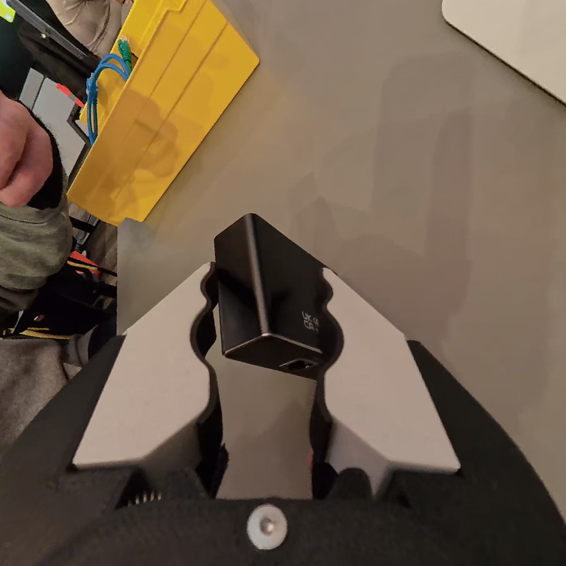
In this picture, how far from the camera is the point at x=333, y=157?
A: 25.2 centimetres
B: 13.4 centimetres
C: 7.1 centimetres
Answer:
A
Judge whether the small black switch seen at x=265, y=299 lies more than 9 centimetres away from the camera.
A: Yes
B: No
Answer:
A
what is distance of the yellow bin seen at x=171, y=87 to the camera
A: 18.4 centimetres
B: 36.1 centimetres
C: 71.0 centimetres
Answer:
B
How far is the point at x=409, y=462 away from the small black switch seen at x=265, y=299?
A: 4.5 centimetres
B: 8.0 centimetres
Answer:
B
From where this photo was taken, how far away is the point at x=367, y=523?
A: 4.9 centimetres
B: 2.4 centimetres
Answer:
A
What's the camera depth reading for the point at x=510, y=80?
A: 18.0 centimetres
B: 9.4 centimetres
C: 34.6 centimetres
Answer:
A
Estimate the camera's range to the point at x=60, y=39.
A: 48.3 centimetres
B: 85.3 centimetres
C: 150.6 centimetres
Answer:
C
Give me the depth of the point at x=409, y=462.
A: 6.2 centimetres
B: 3.2 centimetres
C: 11.9 centimetres
D: 22.9 centimetres
Answer:
A
